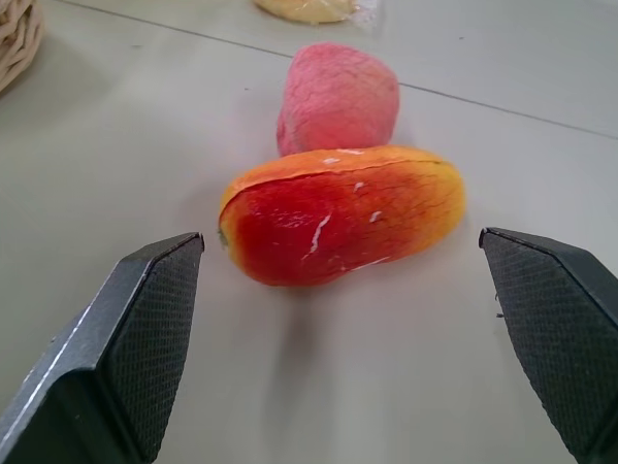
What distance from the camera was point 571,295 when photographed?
0.228ft

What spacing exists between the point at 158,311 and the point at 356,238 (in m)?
0.088

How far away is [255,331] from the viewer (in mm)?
148

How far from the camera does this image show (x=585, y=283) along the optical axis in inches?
2.70

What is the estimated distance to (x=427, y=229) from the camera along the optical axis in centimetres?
16.6

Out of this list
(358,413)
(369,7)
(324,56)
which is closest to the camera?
(358,413)

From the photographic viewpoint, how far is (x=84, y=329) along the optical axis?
60mm

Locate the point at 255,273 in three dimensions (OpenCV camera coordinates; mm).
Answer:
(-19, 15, 145)

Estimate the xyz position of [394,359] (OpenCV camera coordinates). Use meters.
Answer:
(0.031, 0.046, 0.148)

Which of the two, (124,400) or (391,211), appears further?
(391,211)

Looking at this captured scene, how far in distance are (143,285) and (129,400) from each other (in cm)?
1.8

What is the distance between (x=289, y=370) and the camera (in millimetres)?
141

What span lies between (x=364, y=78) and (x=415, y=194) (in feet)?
0.232

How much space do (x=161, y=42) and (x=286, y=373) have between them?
25.8cm

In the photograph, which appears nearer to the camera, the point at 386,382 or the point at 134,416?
the point at 134,416

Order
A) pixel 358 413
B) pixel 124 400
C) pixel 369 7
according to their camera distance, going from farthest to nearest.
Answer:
pixel 369 7 → pixel 358 413 → pixel 124 400

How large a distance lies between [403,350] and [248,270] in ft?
0.211

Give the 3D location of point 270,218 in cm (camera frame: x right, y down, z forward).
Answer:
(-1.3, -0.5, 13.4)

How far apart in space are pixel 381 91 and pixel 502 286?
13.1 centimetres

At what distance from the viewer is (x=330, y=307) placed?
0.524ft

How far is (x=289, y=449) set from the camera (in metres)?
0.125

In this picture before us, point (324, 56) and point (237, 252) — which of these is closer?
point (237, 252)

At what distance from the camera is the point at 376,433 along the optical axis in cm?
13.1
